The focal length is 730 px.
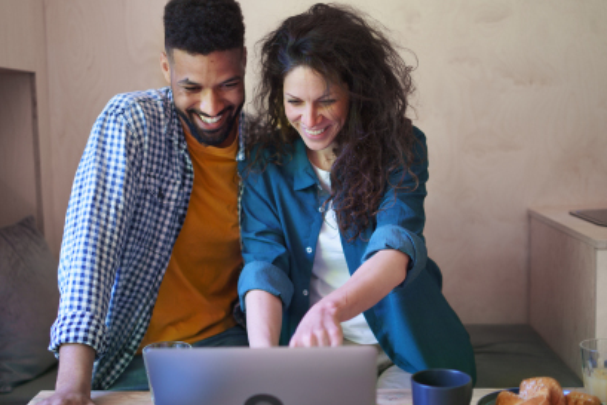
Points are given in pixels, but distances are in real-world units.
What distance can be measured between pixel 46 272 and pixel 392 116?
119 cm

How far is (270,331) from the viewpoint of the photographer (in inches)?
49.0

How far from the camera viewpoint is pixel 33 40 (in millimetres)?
2231

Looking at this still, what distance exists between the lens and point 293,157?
1518 millimetres

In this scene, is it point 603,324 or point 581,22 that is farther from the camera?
point 581,22

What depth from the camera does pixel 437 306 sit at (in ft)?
5.03

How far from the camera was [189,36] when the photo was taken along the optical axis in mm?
1434

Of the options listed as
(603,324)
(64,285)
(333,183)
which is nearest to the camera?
(64,285)

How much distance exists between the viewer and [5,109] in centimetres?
223

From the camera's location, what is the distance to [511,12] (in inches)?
89.1

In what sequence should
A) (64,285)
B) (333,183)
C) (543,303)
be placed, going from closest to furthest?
(64,285), (333,183), (543,303)

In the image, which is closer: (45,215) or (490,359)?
(490,359)

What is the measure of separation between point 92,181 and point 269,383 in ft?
2.14

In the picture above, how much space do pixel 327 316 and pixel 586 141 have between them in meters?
1.54

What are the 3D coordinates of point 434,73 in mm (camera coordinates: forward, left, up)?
(2283, -400, 397)

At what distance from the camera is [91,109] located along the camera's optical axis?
7.62ft

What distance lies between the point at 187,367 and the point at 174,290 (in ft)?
2.42

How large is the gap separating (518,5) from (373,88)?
1052 mm

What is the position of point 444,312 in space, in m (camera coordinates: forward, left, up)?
(1.54, -0.30, -0.23)

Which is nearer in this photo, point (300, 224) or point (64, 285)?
point (64, 285)

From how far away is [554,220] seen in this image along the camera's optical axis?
207 cm

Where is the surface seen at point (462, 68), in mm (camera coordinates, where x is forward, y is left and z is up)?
(2282, -486, 409)

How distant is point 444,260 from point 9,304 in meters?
1.32
